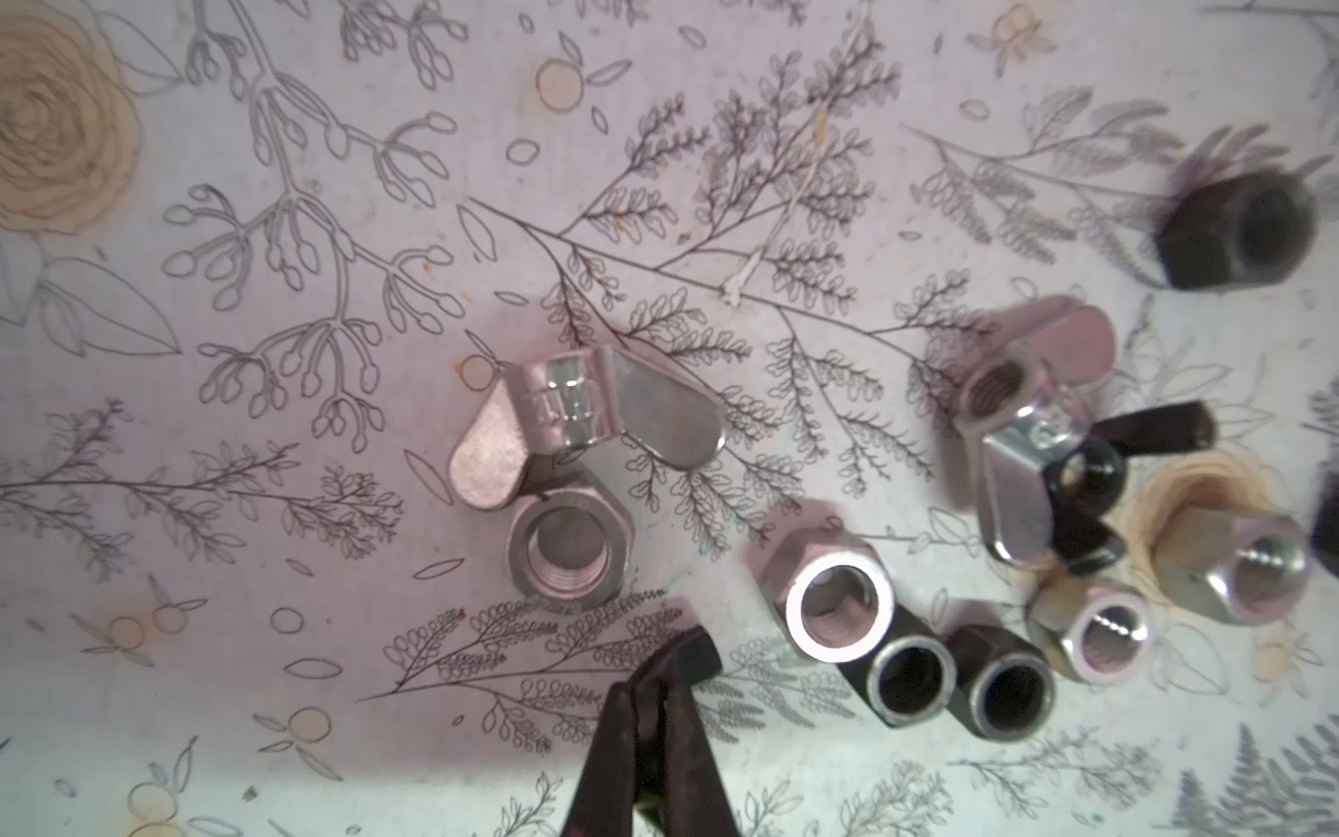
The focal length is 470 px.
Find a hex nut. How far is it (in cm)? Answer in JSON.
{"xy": [569, 542], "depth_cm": 10.0}
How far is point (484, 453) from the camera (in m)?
0.094
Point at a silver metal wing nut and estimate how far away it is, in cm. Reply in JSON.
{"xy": [588, 396], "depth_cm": 8.4}
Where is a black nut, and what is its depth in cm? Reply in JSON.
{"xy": [1206, 251], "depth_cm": 9.8}
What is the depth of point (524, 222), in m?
0.095
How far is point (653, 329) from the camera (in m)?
0.099
